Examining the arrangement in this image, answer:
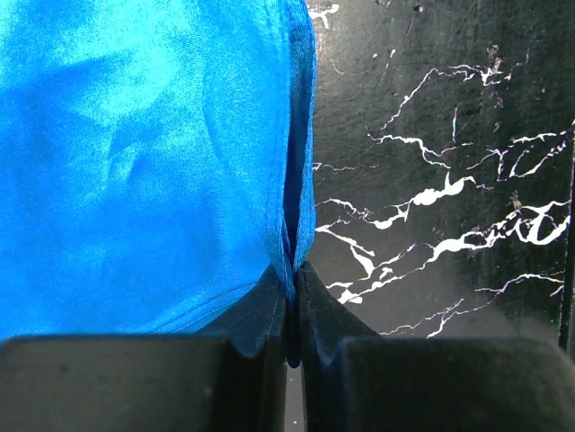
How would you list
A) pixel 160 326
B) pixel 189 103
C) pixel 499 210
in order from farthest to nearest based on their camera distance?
pixel 499 210 > pixel 160 326 > pixel 189 103

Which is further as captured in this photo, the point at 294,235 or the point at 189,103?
the point at 189,103

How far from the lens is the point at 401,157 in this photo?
18.9 centimetres

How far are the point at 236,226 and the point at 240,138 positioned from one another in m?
0.04

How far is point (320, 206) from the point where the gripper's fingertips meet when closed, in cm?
4.8

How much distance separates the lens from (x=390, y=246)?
20.4 cm

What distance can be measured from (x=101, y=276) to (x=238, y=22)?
0.403 ft

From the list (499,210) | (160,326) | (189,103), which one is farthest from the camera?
(499,210)

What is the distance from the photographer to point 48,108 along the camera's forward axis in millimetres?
151

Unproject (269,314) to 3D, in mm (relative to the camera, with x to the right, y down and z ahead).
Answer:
(-4, 23, 91)

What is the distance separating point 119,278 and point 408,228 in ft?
0.47

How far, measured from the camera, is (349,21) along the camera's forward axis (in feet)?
0.54

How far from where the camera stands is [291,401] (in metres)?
0.23

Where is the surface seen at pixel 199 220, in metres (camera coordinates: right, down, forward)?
(-0.039, 0.002, 0.174)

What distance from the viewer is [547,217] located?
21.9cm

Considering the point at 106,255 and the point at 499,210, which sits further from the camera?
the point at 499,210

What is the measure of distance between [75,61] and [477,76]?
0.17m

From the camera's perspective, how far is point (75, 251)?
0.17 m

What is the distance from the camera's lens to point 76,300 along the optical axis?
0.18m

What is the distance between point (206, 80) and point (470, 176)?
0.14 meters

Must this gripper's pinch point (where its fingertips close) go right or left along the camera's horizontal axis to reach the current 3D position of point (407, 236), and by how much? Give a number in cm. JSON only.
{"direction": "right", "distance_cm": 6.1}

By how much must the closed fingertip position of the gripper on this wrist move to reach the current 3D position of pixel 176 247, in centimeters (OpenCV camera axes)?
(-5.2, -0.5, 2.8)

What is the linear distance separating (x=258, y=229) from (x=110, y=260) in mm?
67

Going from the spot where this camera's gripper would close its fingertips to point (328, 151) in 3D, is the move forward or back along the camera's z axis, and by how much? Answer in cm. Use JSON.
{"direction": "forward", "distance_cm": 3.1}

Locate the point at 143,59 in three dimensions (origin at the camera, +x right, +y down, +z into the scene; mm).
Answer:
(-56, -60, 152)

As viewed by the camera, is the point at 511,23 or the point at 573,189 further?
the point at 573,189

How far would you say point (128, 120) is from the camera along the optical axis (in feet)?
0.52
